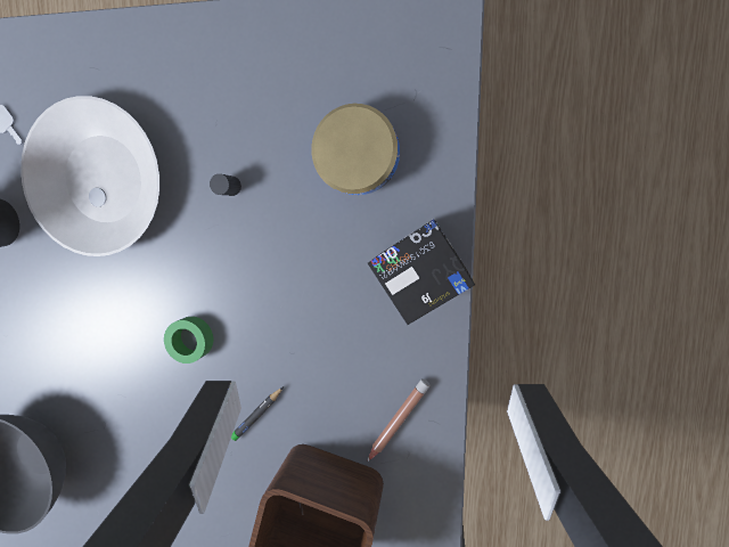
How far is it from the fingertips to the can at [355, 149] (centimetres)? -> 32.0 cm
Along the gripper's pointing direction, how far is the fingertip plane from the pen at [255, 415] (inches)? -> 9.9 in
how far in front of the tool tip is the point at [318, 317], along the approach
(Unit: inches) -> 11.6 in
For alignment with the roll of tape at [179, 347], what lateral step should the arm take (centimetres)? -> left by 22.6 cm
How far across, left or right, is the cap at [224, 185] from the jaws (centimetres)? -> left by 15.5 cm
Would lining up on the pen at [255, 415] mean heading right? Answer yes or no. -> no
